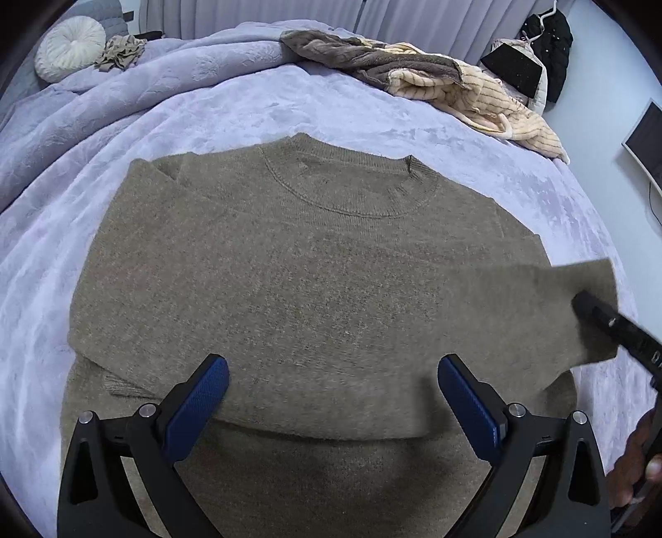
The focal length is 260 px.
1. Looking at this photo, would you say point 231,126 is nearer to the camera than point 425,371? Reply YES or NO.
NO.
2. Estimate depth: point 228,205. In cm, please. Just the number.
17.5
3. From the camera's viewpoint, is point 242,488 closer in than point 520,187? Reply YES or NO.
YES.
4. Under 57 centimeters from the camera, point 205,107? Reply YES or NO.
YES.
